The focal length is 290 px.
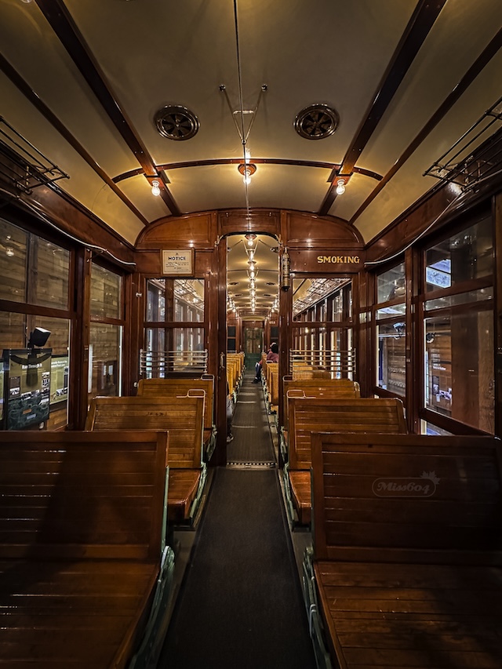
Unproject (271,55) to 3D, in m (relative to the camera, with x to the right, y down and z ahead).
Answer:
(0.11, -1.54, 1.58)

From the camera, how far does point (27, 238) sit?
224 centimetres

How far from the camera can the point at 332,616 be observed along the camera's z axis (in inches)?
38.5

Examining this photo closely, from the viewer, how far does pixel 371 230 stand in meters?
3.40

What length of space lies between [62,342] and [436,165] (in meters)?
3.23

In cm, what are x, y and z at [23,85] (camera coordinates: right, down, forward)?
(-128, -140, 162)

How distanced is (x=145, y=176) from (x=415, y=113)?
2.22m

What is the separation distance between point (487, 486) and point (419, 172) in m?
2.25

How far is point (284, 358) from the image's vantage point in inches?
144

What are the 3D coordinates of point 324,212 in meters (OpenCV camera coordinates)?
(0.91, -1.51, 3.54)

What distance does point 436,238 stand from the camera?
2.49 metres

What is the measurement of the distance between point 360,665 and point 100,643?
78cm

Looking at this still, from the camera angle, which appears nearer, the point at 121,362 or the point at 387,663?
the point at 387,663

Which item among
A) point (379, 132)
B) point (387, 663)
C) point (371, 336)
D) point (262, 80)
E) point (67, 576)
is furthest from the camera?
point (371, 336)

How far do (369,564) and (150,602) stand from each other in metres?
0.87

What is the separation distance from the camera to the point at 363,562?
1189 millimetres

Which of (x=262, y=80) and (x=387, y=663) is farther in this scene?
(x=262, y=80)

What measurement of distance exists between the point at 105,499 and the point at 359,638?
1.07 m

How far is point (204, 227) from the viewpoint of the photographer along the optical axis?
363 cm

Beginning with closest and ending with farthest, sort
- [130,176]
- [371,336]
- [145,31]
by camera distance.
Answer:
[145,31] → [130,176] → [371,336]

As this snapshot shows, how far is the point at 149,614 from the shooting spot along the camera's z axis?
1029 millimetres

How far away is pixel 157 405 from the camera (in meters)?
2.18
